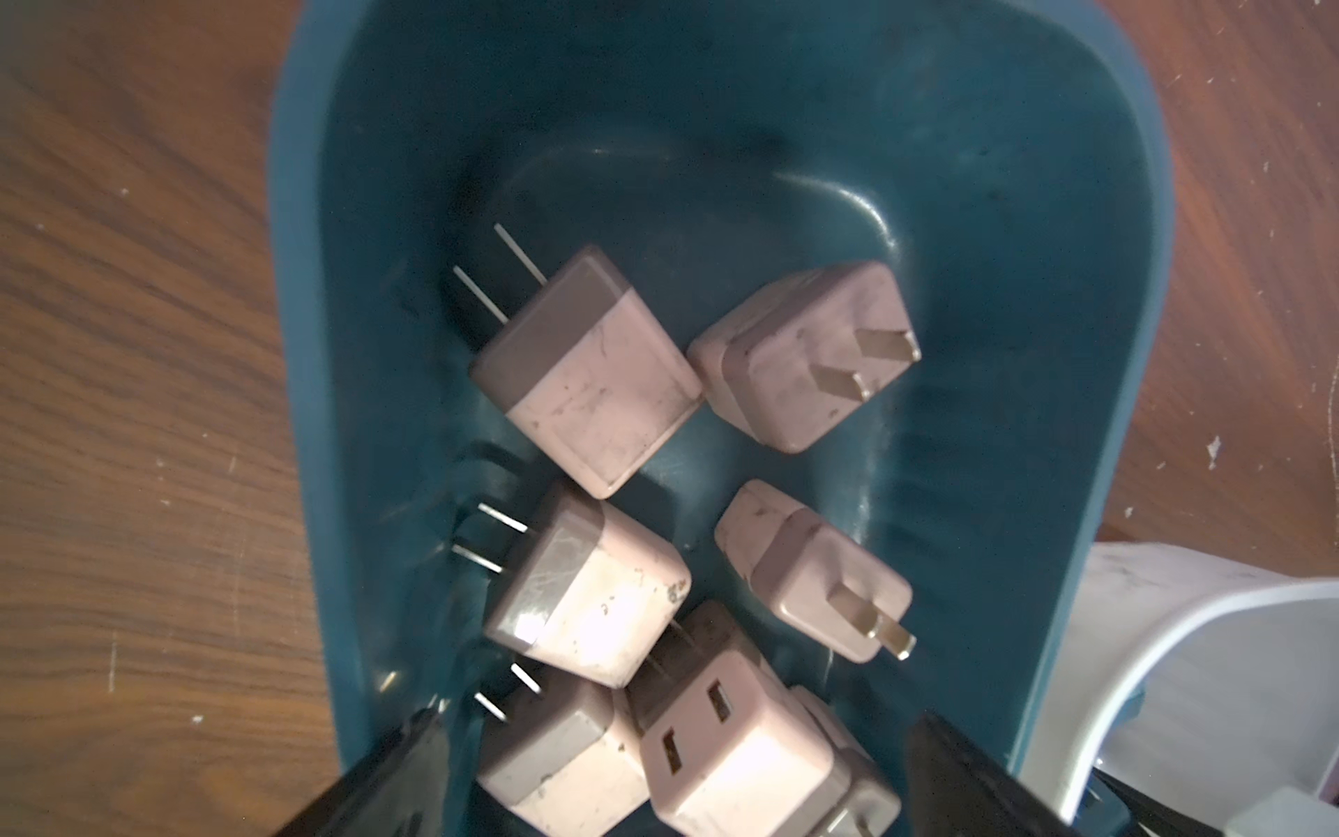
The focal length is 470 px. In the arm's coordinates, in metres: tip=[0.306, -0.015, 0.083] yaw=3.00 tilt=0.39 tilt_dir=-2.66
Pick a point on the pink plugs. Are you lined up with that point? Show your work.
Pink plugs: pixel (602, 378)
Where the gripper would land: (630, 603)
Gap right in the image ~ -0.005 m
Gap up in the image ~ 0.057 m
Image right, in the arm's axes = (cos(yaw), sin(yaw)) = (cos(3.00), sin(3.00)) = (-0.990, 0.141)
Image up, in the arm's axes = (-sin(yaw), cos(yaw)) = (-0.141, -0.990)
Move = gap right * image right + gap up * image up = -0.005 * (-0.990, 0.141) + 0.057 * (-0.141, -0.990) = (-0.003, -0.057) m
Target = tip + move = (0.306, -0.015) + (-0.003, -0.057) = (0.303, -0.072) m
Length of the move = sqrt((-0.003)**2 + (-0.057)**2) = 0.057 m
Lined up (within 0.02 m)? 0.057 >= 0.02, so no
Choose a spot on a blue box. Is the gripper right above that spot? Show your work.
Blue box: pixel (651, 107)
Where the gripper would land: (630, 603)
Gap right in the image ~ 0.011 m
Gap up in the image ~ 0.115 m
Image right, in the arm's axes = (cos(yaw), sin(yaw)) = (cos(3.00), sin(3.00)) = (-0.990, 0.141)
Image up, in the arm's axes = (-sin(yaw), cos(yaw)) = (-0.141, -0.990)
Move = gap right * image right + gap up * image up = 0.011 * (-0.990, 0.141) + 0.115 * (-0.141, -0.990) = (-0.027, -0.112) m
Target = tip + move = (0.306, -0.015) + (-0.027, -0.112) = (0.279, -0.127) m
Length of the move = sqrt((-0.027)**2 + (-0.112)**2) = 0.115 m
Lined up (within 0.02 m)? 0.115 >= 0.02, so no
